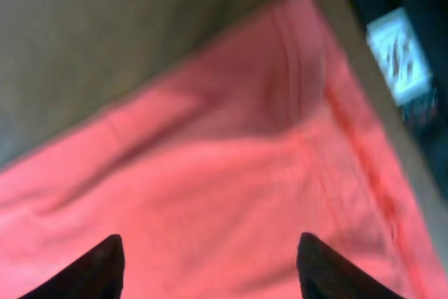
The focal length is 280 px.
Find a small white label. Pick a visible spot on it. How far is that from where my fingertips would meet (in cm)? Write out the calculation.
Where the fingertips would meet: at (208, 256), depth: about 9.5 cm
Small white label: at (394, 43), depth: about 13.3 cm
Forward = object depth - fingertip depth = 13.3 - 9.5 = 3.8 cm
Right of the fingertips: about 8.9 cm
Down from the fingertips: about -8.8 cm
Straight-line distance = sqrt(forward^2 + right^2 + down^2) = sqrt(3.8^2 + 8.9^2 + (-8.8)^2) = 13.1 cm
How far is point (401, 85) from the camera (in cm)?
13.5
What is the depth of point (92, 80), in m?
0.182
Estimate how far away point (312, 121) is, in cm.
15.1
